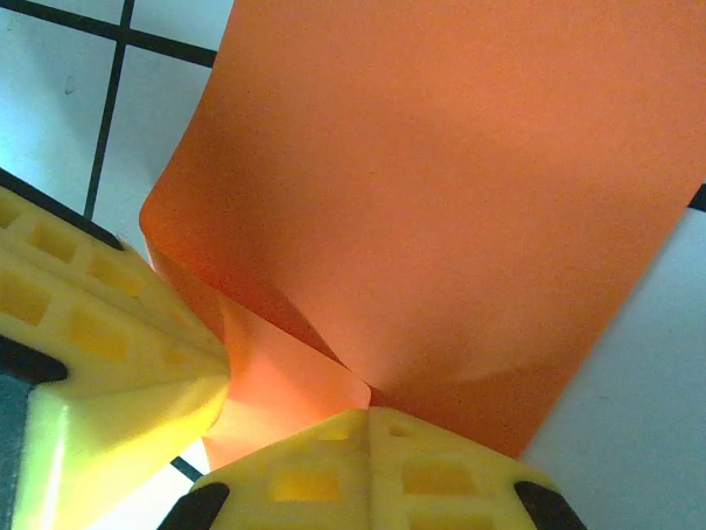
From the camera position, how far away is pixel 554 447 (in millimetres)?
80

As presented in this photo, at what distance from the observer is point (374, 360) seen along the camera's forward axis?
0.094m

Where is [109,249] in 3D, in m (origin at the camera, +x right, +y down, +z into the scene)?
(-0.051, -0.003, 0.097)

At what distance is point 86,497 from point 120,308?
0.102 ft

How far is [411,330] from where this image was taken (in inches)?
3.55

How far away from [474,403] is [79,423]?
65 mm

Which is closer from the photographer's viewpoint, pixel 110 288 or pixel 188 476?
pixel 110 288

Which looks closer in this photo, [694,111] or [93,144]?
[694,111]

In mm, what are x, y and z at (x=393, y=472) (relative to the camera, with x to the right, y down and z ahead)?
(6, 30, 67)

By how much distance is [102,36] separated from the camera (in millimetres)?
124

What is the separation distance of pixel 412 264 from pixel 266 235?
3.5 centimetres

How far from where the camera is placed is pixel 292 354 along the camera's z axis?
10.3 centimetres

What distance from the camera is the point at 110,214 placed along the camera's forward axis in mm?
128

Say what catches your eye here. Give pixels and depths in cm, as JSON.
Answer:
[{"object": "paper", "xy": [452, 178], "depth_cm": 8.5}]

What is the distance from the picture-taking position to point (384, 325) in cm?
9.3

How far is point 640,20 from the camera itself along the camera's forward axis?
0.229 ft

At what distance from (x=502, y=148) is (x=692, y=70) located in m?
0.029

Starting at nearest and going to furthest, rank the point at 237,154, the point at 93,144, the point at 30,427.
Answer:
the point at 30,427 < the point at 237,154 < the point at 93,144
